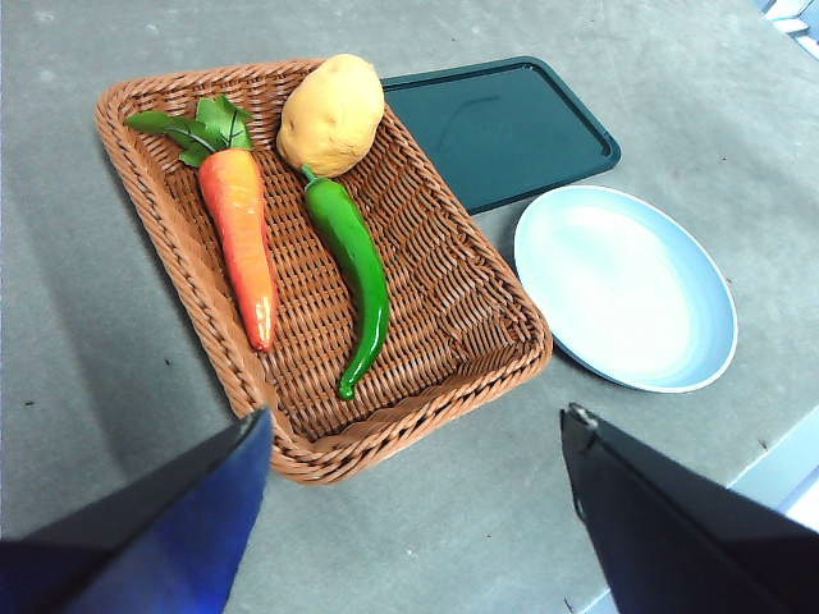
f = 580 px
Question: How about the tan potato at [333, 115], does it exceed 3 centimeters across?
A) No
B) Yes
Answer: B

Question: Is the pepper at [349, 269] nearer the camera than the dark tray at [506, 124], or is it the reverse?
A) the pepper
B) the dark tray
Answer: A

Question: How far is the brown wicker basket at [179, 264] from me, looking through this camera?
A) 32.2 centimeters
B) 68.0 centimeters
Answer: A

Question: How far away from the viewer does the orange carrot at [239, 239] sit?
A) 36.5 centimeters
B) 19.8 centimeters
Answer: A

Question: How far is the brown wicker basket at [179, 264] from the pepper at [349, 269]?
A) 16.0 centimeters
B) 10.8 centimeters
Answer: B

